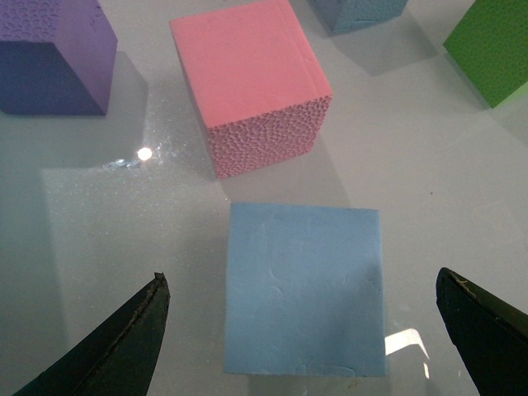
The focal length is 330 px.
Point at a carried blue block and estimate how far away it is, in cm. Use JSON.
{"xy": [341, 14], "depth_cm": 22.0}
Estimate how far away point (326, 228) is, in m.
0.12
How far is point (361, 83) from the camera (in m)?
0.23
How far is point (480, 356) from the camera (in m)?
0.08
